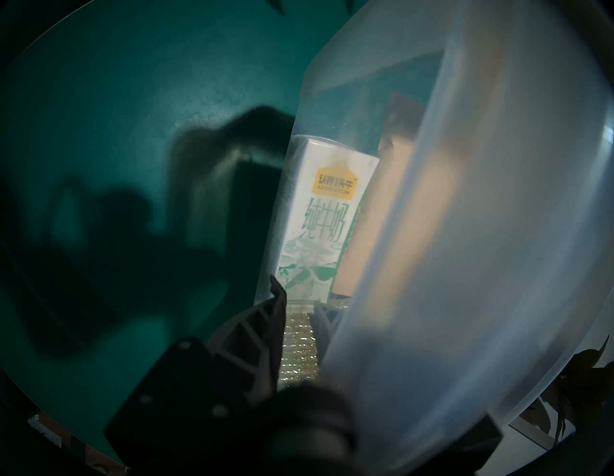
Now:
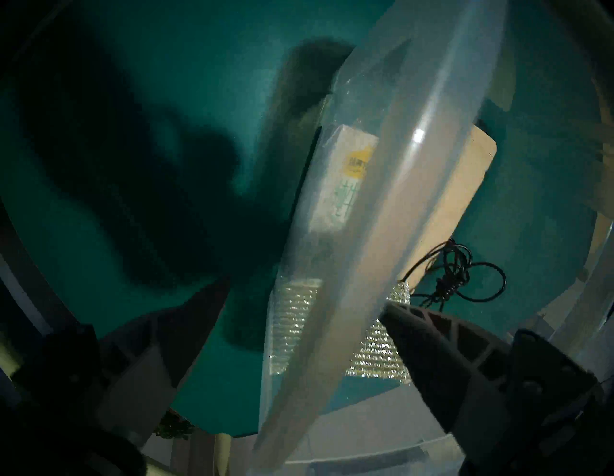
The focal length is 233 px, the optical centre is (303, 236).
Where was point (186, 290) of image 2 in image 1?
[88, 345]
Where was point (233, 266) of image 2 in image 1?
[122, 315]
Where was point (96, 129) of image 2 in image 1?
out of view
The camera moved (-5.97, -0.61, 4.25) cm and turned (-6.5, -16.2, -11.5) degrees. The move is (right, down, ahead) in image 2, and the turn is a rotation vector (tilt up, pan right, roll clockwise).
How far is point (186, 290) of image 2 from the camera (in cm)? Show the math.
In image 1: (88, 345)
Lens distortion: too large to triangulate
Depth ≈ 21.9 cm
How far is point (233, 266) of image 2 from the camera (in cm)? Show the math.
In image 1: (122, 315)
Lens distortion: too large to triangulate
Depth ≈ 21.6 cm
